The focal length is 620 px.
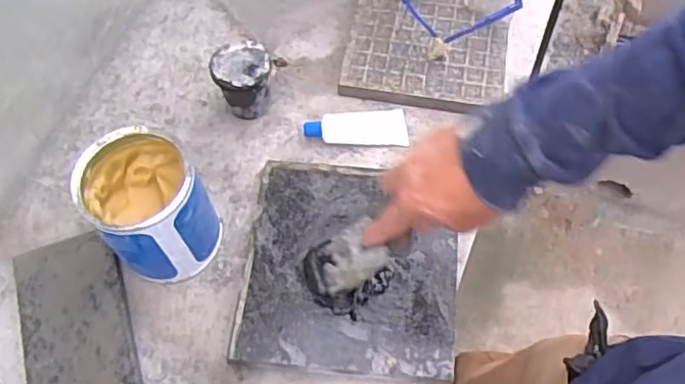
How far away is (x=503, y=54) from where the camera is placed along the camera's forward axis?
0.694 m

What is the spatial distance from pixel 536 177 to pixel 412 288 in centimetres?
20.4

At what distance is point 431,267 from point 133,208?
0.908 feet

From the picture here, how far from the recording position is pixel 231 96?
0.648 m

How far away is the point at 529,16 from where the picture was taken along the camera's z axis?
2.418 feet

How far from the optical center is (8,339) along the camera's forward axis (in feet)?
1.896

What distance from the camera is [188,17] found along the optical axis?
2.495 feet

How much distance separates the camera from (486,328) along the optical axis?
130.8cm

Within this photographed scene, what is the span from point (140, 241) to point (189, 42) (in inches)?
12.35

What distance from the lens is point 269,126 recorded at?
26.91 inches

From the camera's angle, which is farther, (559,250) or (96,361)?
(559,250)

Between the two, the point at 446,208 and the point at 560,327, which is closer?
the point at 446,208

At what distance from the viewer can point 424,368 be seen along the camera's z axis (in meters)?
0.533

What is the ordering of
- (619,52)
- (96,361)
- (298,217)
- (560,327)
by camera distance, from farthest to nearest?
(560,327), (298,217), (96,361), (619,52)

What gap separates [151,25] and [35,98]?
0.178 meters

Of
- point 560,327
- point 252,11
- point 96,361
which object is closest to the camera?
point 96,361

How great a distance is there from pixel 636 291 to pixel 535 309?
22.5 cm

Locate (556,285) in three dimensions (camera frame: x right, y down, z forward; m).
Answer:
(0.462, 0.202, 1.345)

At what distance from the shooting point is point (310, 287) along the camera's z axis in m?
0.562

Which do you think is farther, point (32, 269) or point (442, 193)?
point (32, 269)

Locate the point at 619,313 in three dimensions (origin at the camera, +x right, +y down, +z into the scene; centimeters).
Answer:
(59.5, 26.1, 134.3)

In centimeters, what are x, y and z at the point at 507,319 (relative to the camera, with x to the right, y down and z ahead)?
(34.8, 26.8, 131.4)

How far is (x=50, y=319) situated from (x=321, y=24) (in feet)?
1.443
